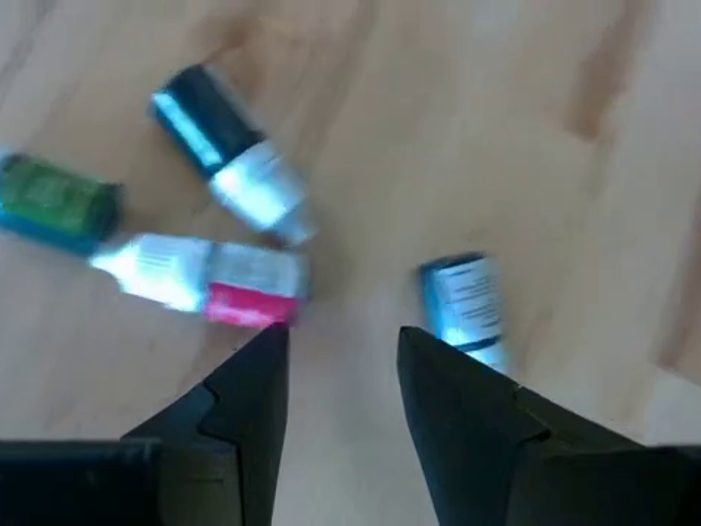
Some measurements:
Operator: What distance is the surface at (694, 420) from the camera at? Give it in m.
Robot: About 0.161 m.
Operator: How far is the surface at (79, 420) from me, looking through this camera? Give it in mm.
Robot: It's about 110 mm away.
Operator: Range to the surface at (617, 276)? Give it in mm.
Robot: It's 158 mm away.
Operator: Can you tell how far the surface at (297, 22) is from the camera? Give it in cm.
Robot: The depth is 13.5 cm.
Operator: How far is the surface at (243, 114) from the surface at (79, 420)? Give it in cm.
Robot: About 8.6 cm apart.
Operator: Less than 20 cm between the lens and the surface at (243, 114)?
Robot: yes
